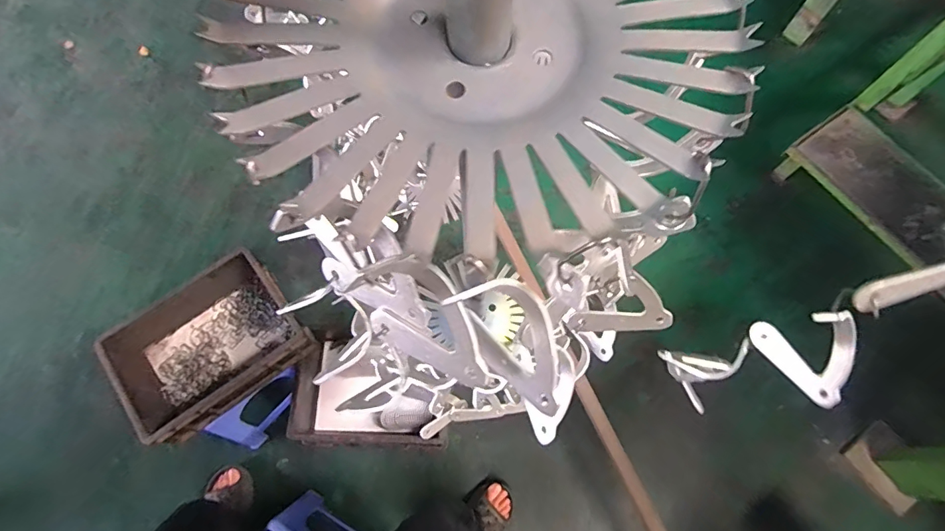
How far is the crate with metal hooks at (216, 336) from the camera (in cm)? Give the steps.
Opposite edges: (119, 402), (284, 297)
Physical size ~ 40.9 cm
Size in the image = sqrt((284 - 119)**2 + (402 - 297)**2) = 196 px
Focal length ~ 480 px
Distance = focal length * physical size / size in the image = 480 * 40.9 / 196 = 100.2 cm
